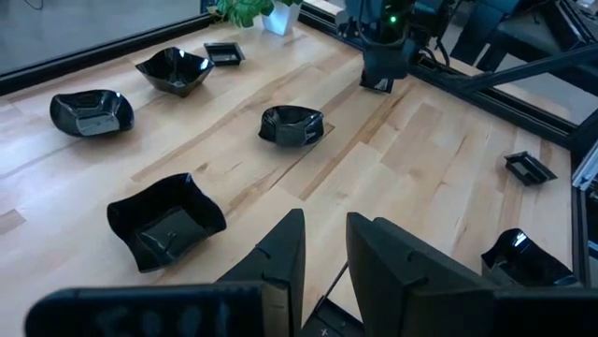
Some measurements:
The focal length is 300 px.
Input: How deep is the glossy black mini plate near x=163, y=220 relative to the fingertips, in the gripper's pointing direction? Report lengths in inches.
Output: 7.4
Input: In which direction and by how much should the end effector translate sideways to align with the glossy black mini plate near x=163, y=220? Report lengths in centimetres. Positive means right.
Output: -16.0
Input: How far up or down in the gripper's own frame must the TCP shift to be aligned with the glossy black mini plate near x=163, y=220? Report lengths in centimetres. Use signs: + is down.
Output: 10.4
